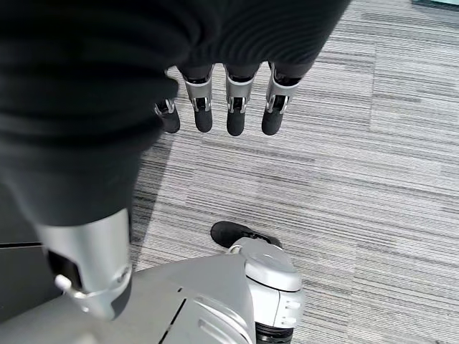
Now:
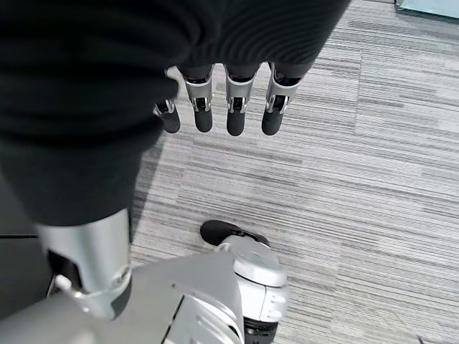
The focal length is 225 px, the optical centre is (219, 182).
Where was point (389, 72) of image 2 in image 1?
[405, 65]
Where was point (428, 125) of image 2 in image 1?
[447, 121]
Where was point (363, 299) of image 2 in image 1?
[380, 302]
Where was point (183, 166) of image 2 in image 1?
[192, 166]
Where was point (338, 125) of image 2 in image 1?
[351, 122]
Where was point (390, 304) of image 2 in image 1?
[409, 308]
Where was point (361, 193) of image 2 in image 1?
[377, 193]
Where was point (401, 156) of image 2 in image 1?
[419, 153]
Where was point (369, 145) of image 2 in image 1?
[385, 142]
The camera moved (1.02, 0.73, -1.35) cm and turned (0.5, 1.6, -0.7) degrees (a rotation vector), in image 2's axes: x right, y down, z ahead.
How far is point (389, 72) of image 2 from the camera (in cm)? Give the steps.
Match in image 1: (405, 65)
Lens distortion: small
Without the rotation = (405, 65) rotated by (-0.5, -1.6, 0.7) degrees = (395, 72)
Disparity in x = 395 - 389 = 6 px, too small to triangulate
Depth ≈ 66.8 cm
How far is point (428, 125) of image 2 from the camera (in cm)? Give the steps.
Match in image 1: (447, 121)
Lens distortion: small
Without the rotation = (447, 121) rotated by (-0.5, -1.6, 0.7) degrees = (435, 127)
Disparity in x = 435 - 428 = 7 px, too small to triangulate
Depth ≈ 61.9 cm
